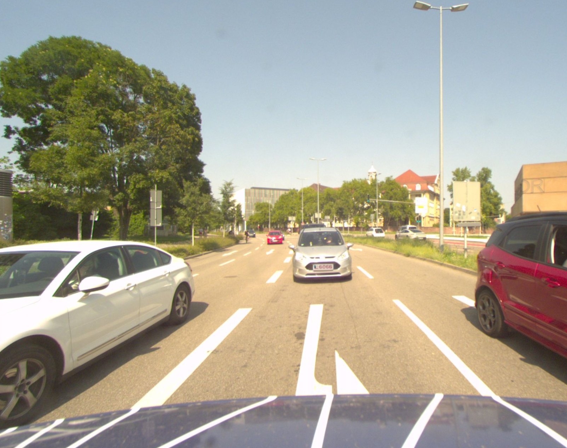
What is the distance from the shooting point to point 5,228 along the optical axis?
1678cm

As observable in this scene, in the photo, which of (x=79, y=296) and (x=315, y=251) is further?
(x=315, y=251)

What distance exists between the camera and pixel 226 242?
3198 centimetres

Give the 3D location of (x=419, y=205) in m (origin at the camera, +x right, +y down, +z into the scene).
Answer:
(20.57, -2.80, 46.15)

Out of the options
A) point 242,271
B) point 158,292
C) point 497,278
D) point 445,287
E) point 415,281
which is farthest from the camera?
point 242,271

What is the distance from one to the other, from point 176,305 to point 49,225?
37.7m

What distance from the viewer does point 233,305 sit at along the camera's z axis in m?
7.48

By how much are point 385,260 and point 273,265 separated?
5.48 meters

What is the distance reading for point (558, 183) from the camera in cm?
2709

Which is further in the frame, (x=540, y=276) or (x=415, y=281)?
(x=415, y=281)

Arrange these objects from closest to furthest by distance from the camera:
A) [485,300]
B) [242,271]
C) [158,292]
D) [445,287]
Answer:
[485,300]
[158,292]
[445,287]
[242,271]

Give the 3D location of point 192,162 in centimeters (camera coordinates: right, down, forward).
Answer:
(-847, -588, 3328)

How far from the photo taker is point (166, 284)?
530 centimetres

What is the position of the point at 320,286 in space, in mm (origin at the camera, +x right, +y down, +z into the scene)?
(1105, 1762, 9049)

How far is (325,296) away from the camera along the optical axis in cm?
779

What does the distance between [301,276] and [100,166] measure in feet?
27.3

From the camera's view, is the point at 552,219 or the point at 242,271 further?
the point at 552,219

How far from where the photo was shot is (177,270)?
6.06 m

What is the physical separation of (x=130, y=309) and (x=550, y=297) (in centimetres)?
470

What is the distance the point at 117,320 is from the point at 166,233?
47.4 metres

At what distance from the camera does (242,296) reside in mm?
8381

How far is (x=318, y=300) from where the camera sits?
7302mm

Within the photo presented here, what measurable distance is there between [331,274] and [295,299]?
1.30 meters
